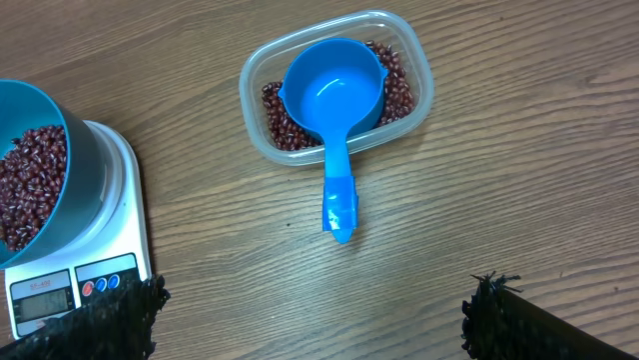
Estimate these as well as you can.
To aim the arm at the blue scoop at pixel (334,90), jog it 1.6 centimeters to the right and 1.8 centimeters up.
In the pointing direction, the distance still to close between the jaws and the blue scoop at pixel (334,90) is 25.0 centimeters.
